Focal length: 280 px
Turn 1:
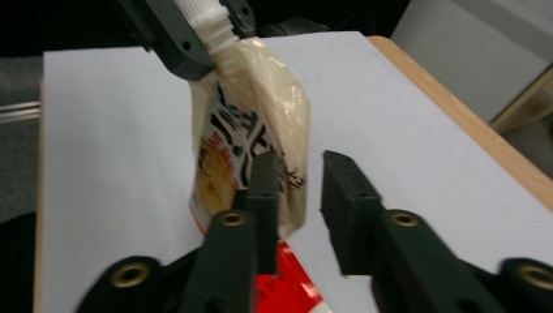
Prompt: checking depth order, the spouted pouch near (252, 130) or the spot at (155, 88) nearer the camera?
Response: The spouted pouch near (252, 130) is closest.

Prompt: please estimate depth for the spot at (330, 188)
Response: Its depth is about 3.5 in.

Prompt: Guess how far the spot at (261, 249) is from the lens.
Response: I'd say 2.9 in.

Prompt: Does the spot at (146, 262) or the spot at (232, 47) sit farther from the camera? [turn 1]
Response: The spot at (232, 47) is the more distant one.

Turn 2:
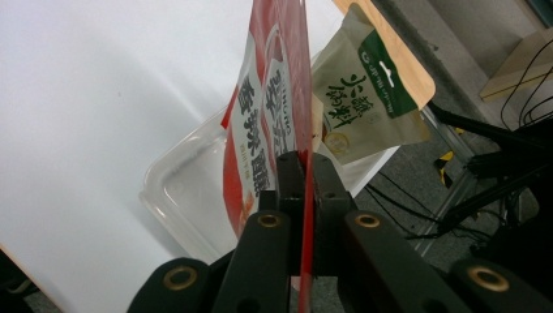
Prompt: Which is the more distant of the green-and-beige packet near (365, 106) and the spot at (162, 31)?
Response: That's the spot at (162, 31).

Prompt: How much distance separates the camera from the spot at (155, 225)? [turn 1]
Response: Close to 9.8 in.

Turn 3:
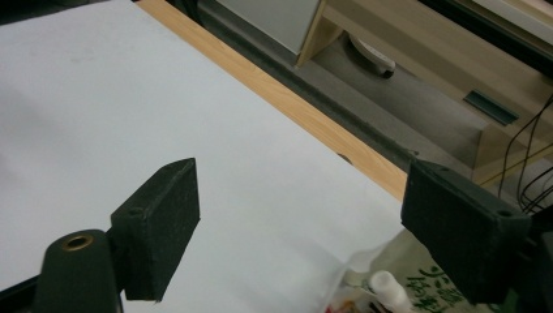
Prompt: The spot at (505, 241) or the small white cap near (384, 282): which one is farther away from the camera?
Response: The small white cap near (384, 282) lies farther out.

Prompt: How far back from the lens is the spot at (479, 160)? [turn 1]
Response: It's about 14.2 in away.

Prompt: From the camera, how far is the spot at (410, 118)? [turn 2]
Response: 9.1 in or so.

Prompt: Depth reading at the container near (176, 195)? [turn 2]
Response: Estimated at 12.2 in.

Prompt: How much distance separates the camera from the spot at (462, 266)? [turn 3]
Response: Roughly 2.9 in from the viewpoint.

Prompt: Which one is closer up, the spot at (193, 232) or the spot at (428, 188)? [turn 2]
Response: I'd say the spot at (193, 232).

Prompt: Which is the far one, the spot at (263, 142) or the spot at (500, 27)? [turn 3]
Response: I think the spot at (500, 27).

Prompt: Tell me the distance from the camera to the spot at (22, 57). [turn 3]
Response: About 16.4 in from the camera.

